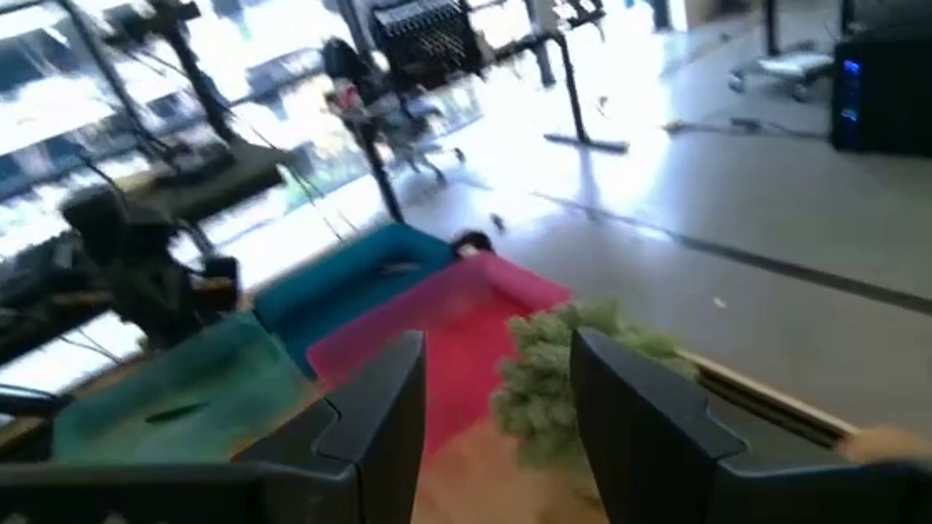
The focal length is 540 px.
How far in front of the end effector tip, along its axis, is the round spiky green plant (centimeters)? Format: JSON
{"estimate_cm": 21.9}
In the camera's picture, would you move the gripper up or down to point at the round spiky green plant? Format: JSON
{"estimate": "down"}
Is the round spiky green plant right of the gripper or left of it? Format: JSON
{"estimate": "right"}
